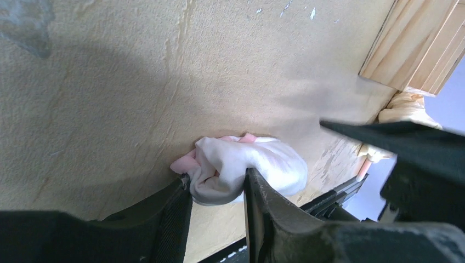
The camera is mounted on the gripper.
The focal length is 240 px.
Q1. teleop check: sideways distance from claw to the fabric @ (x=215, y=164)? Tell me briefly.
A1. For the fabric @ (x=215, y=164): 0.3 cm left.

